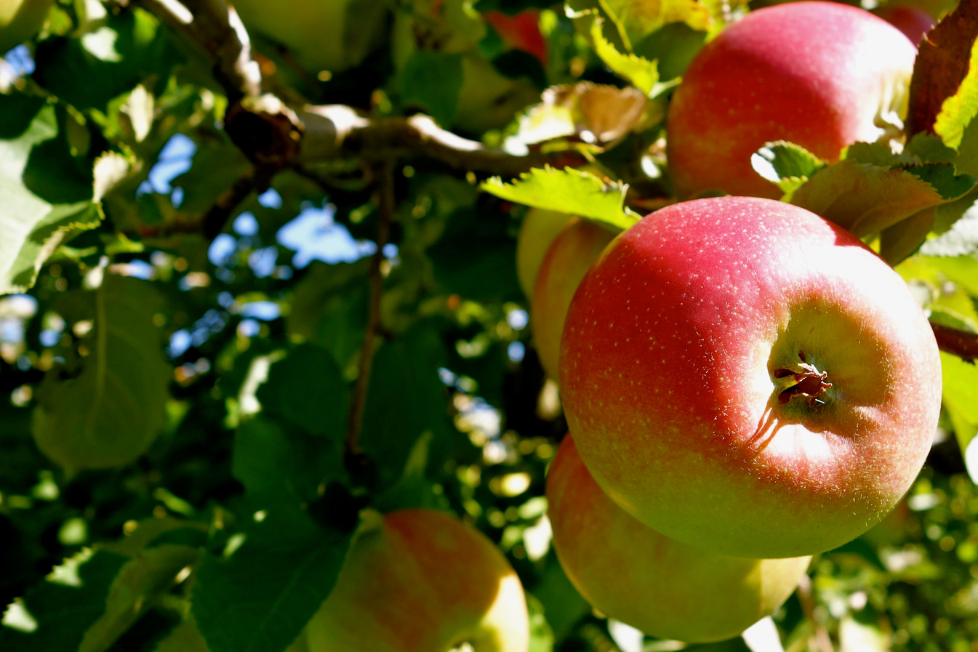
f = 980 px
Query: From this vantage point, how far off is the sunlit leaf at pixel x=568, y=194 (inches)? Leave out the unit.
Result: 9
Query: The green leaf at pixel x=107, y=382 — depth (inches)? Leave out the unit.
Result: 13
Query: Tell me how far into the scene the apple at pixel x=750, y=379 sits, measured from the camera. Use inches. Leave out the unit.
Result: 7
Query: Give me the range from the camera to pixel x=591, y=541. Use inches. Leave out the unit.
Result: 10
Query: I want to know how far the sunlit leaf at pixel x=568, y=194 is from pixel x=966, y=130. Use inches. Leave out the unit.
Result: 3
Query: Quick check: how far is pixel x=580, y=518 from the apple at pixel x=750, y=379 (inches)? Leave out the unit.
Result: 3
Query: 20 inches — is pixel x=131, y=390 closer than that to the camera? Reply YES or NO.
Result: YES
